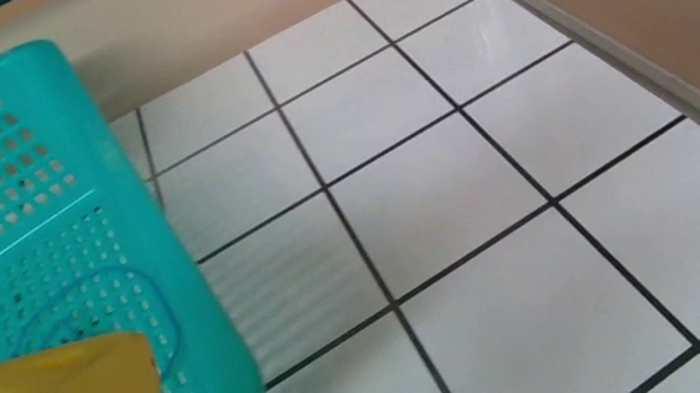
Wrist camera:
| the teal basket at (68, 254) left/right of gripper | left |
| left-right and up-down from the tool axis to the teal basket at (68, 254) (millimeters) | 237 to the left and 159 down |
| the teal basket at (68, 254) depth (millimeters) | 377 |
